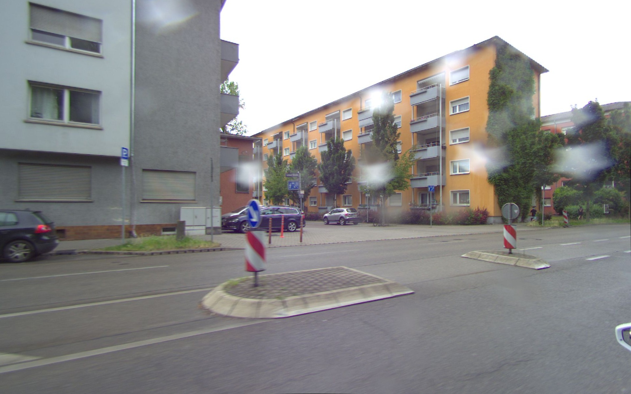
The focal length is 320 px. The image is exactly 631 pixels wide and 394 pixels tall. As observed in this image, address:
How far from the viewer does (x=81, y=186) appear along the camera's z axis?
1365 centimetres

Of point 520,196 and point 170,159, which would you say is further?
point 520,196

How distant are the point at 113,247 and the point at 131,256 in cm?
249

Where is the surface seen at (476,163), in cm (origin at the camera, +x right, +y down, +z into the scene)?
(1415, -313, 2880)

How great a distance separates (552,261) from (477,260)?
5.38 feet

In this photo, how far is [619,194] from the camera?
43.9 meters

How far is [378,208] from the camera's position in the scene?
103 ft

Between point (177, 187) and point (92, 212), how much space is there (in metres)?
3.51

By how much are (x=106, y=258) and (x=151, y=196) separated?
6969mm

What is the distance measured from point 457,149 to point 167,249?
2726 centimetres

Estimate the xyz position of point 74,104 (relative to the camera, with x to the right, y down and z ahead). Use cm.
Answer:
(-1283, -483, 1706)

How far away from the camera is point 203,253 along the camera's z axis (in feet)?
30.2

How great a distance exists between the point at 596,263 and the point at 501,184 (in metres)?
22.5

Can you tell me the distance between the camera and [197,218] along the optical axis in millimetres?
15587

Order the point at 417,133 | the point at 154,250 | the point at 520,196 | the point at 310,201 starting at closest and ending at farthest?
the point at 154,250 < the point at 520,196 < the point at 417,133 < the point at 310,201

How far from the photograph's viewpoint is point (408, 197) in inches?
1366

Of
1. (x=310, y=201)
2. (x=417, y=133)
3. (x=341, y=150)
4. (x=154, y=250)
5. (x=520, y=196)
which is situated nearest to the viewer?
(x=154, y=250)

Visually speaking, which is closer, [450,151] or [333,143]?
[450,151]

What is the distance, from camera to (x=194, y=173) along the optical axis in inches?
627

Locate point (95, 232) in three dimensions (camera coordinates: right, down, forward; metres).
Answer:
(-9.47, 1.36, 13.76)

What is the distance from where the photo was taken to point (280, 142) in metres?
56.5

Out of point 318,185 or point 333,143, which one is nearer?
point 333,143

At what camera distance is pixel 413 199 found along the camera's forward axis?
34094 millimetres
